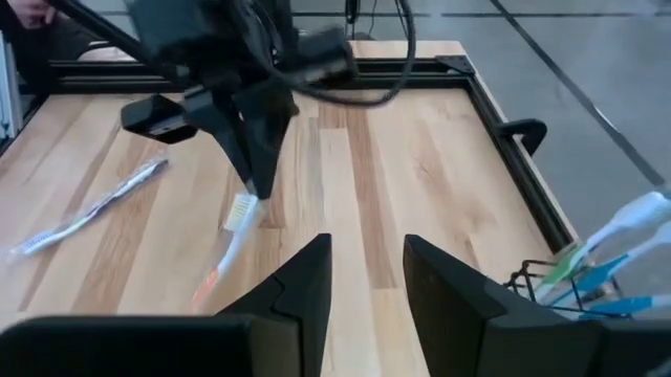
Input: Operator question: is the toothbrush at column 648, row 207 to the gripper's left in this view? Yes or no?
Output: No.
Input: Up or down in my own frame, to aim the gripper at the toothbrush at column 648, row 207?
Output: down
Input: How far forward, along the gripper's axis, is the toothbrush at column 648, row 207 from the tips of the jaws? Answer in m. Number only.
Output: 0.111
